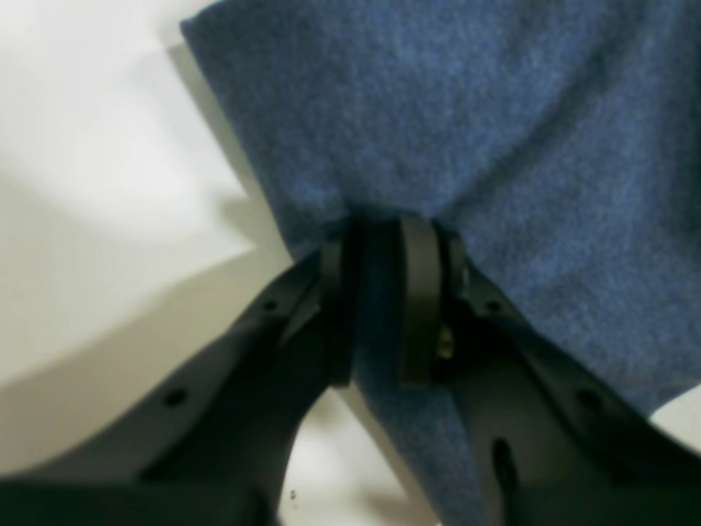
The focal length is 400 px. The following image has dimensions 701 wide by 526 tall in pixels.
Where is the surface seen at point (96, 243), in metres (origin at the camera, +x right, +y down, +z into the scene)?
(-0.068, -0.005, 0.114)

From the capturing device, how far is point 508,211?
0.111m

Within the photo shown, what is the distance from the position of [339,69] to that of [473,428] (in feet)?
0.296

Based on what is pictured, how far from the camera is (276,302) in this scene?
0.286 feet

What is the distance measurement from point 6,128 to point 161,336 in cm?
6.6

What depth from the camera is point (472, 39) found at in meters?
0.108

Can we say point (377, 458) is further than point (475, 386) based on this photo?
Yes

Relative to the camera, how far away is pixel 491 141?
0.109 m

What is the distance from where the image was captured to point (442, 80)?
10.7cm

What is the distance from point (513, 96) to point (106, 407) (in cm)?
14.6

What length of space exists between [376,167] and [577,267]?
0.234ft

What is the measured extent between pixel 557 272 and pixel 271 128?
93mm

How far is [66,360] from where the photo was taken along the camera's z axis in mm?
116

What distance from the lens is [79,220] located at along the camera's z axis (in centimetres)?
11.3

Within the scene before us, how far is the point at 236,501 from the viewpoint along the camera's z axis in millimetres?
42

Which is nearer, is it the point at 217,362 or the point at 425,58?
the point at 217,362

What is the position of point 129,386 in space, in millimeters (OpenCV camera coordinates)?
(-62, 35, 117)

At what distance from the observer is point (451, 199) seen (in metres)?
0.108

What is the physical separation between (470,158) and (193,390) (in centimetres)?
8.8

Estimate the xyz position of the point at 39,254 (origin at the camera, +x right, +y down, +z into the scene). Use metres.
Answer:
(-0.082, -0.002, 0.113)
